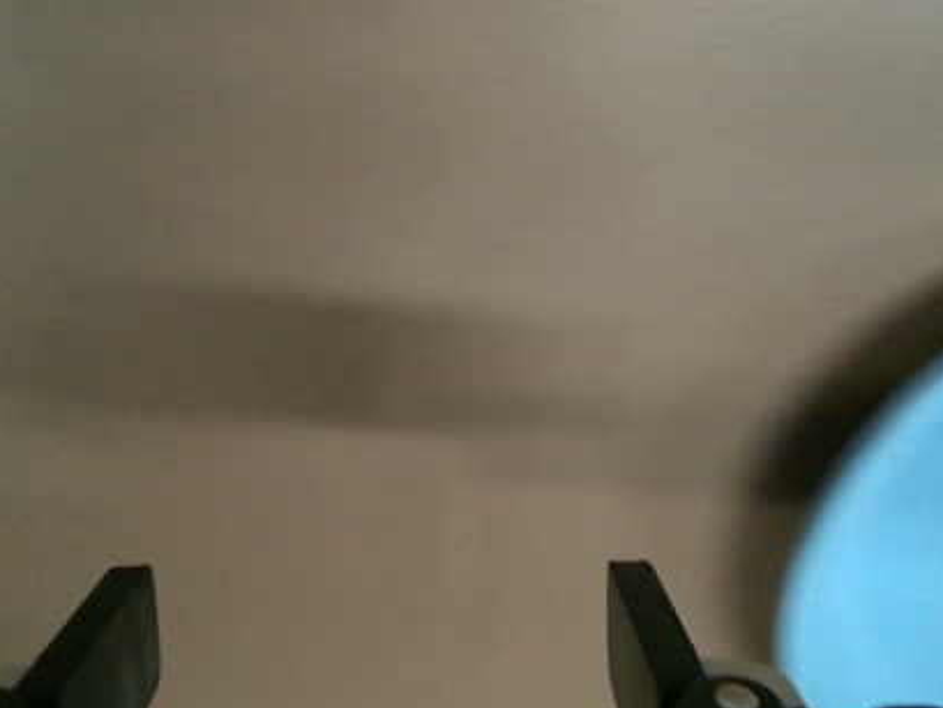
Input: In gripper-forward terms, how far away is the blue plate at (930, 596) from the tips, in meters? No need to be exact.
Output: 0.08
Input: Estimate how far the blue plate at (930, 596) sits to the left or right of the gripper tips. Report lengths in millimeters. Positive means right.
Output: 147
